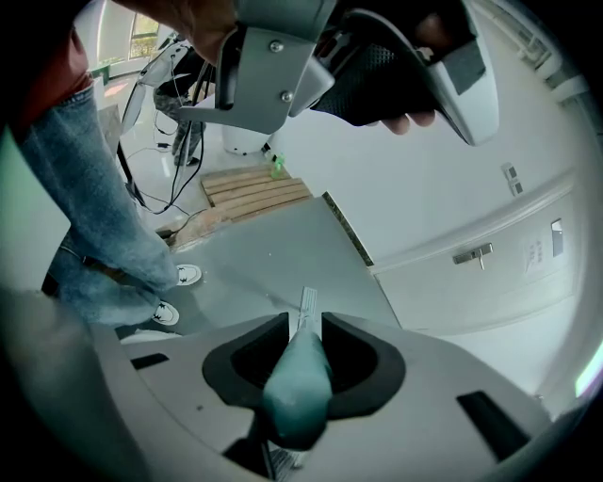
Weighing pixel <271, 251> against pixel <259, 283> for camera distance, the nearer is pixel <259, 283>.
Seen from the camera, pixel <393, 272> lies at a depth of 4.7 ft.
From the camera's viewpoint, the closer of pixel <257, 176> and pixel <320, 266> is pixel <320, 266>.
The depth of pixel <200, 200> is 4.1 ft.
The vector from pixel <271, 251> to pixel <281, 203> has a length of 2.0 ft.
The estimated distance from pixel <393, 272> to pixel <320, 266> is 2.9 ft.
In the real scene, pixel <259, 283> and pixel <200, 200> are separated by 3.6 ft, point to point.
